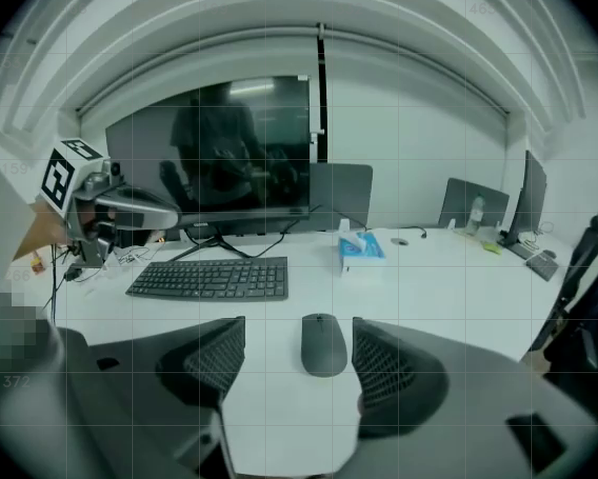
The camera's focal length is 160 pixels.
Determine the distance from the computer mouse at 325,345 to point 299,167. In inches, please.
I get 14 inches.
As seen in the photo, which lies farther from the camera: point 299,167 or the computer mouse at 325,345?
My answer is point 299,167.
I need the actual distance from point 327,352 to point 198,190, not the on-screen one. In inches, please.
18 inches
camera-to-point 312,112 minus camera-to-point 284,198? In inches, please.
9 inches farther.
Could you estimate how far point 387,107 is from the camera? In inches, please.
Maybe 24 inches.
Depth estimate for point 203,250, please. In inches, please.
Point 203,250 sits about 19 inches away.
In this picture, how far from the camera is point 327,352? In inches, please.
I'd say 7 inches.
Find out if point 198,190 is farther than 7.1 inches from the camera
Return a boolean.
true
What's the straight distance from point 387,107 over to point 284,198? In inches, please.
Roughly 31 inches.
